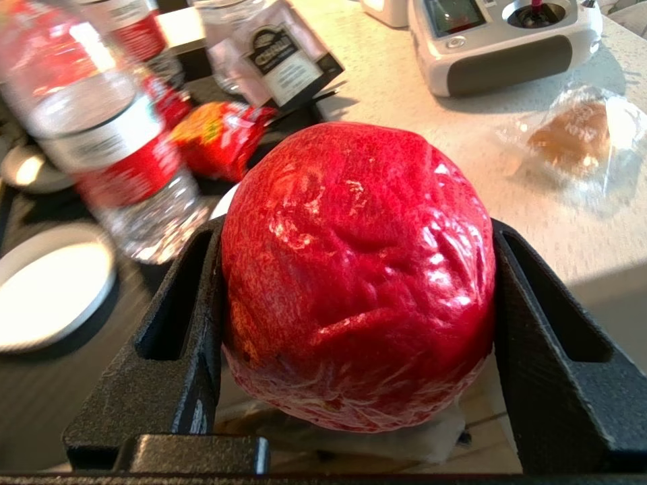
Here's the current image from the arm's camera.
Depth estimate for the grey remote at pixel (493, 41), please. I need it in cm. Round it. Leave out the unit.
38

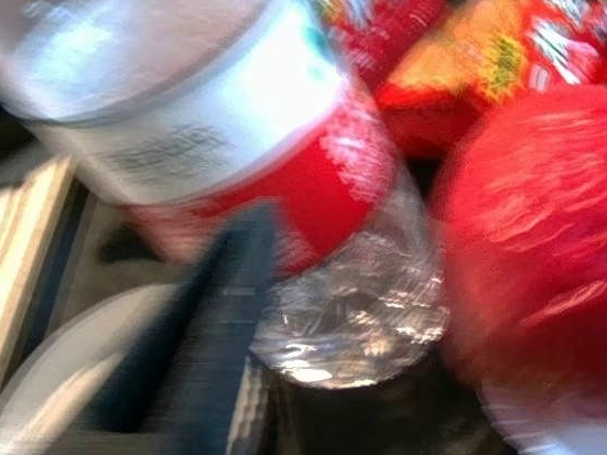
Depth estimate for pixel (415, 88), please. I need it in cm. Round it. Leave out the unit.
24

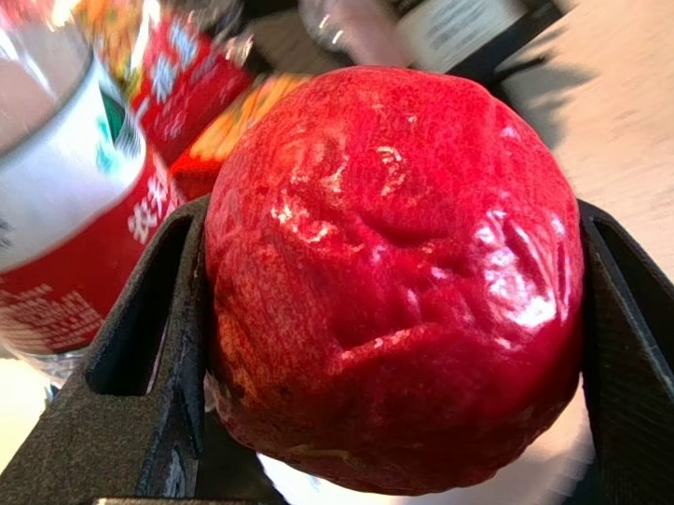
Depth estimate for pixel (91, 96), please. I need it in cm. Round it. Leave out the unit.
14

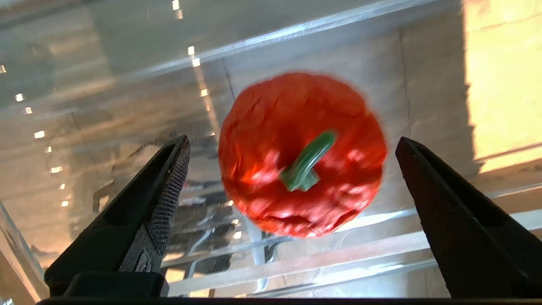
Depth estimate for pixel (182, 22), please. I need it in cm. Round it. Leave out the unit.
21

